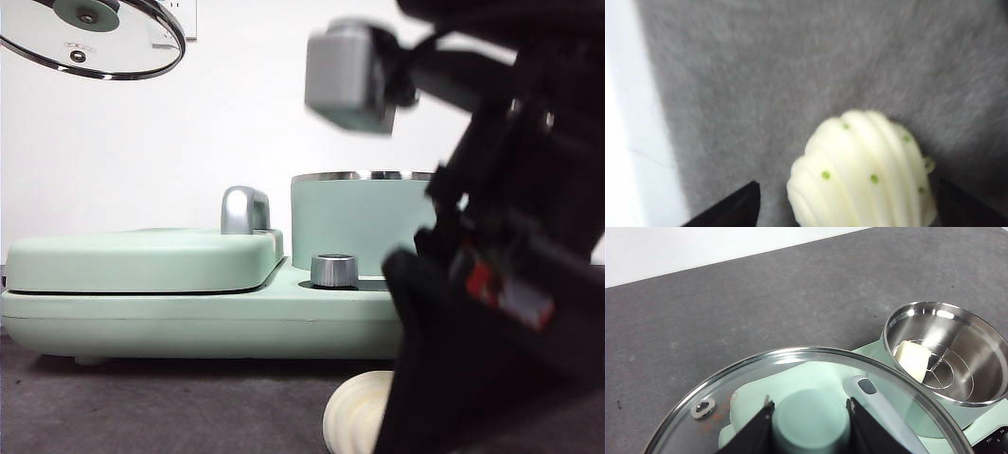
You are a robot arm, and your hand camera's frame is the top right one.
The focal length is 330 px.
Operator: If I want the jaws centered on the ridged cream-white bun at (861,187) vertically in the wrist view, how far up or down do I go? I need it in mm. Tell me briefly.
Robot: Target offset 9 millimeters up.
Operator: Lateral shift needed to align the end effector with the ridged cream-white bun at (861,187)? I need it in mm. Tell me briefly.
Robot: 3 millimeters right.
